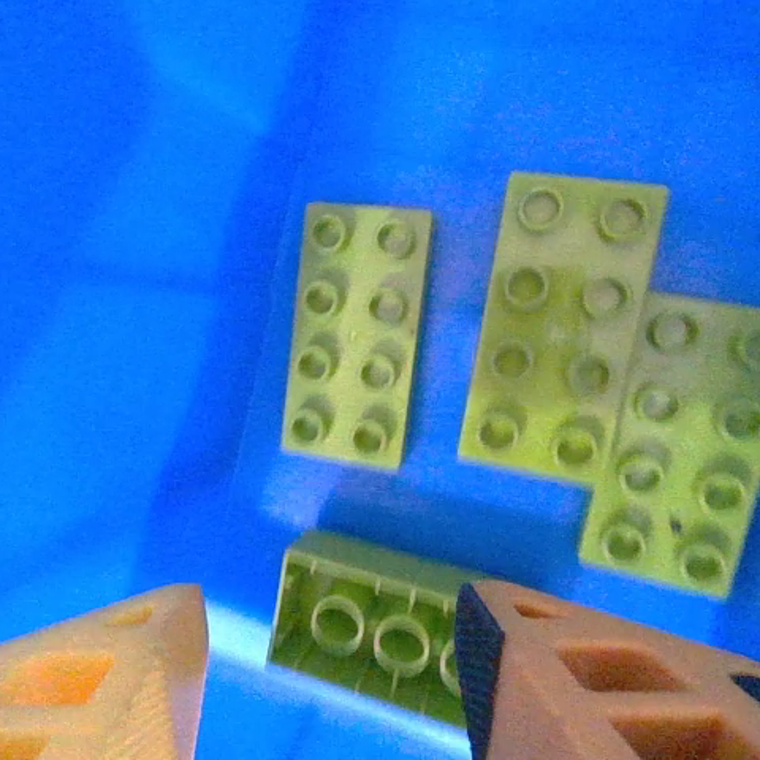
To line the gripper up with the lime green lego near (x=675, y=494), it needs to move 3 inches to the right.
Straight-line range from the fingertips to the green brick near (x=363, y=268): 3 inches.
